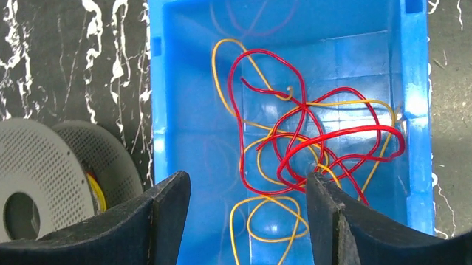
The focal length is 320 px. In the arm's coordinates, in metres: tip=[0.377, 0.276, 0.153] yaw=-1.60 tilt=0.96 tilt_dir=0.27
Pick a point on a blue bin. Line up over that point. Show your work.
Blue bin: at (415, 108)
Going straight down, the gripper lands at: (311, 164)
Gap right in the image ≈ 0.074 m
Gap up in the image ≈ 0.031 m
Image right, in the arm's axes = (cos(yaw), sin(yaw)) = (cos(-1.60), sin(-1.60)) = (-0.029, -1.000)
Image up, in the arm's axes = (-sin(yaw), cos(yaw)) = (1.000, -0.029)
Move = gap right × image right + gap up × image up = 0.074 × (-0.029, -1.000) + 0.031 × (1.000, -0.029) = (0.029, -0.075) m
New position = tip + move = (0.377, 0.276) + (0.029, -0.075) = (0.406, 0.201) m
Distance to move = √(0.029² + (-0.075)²) = 0.080 m
Lined up before the move (within 0.02 m)? 0.080 ≥ 0.02, so no
